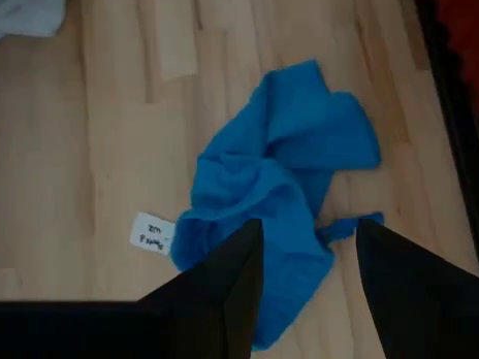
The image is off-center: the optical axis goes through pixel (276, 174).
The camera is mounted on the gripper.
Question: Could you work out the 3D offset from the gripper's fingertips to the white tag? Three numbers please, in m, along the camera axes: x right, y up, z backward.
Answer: (-0.139, -0.041, -0.243)

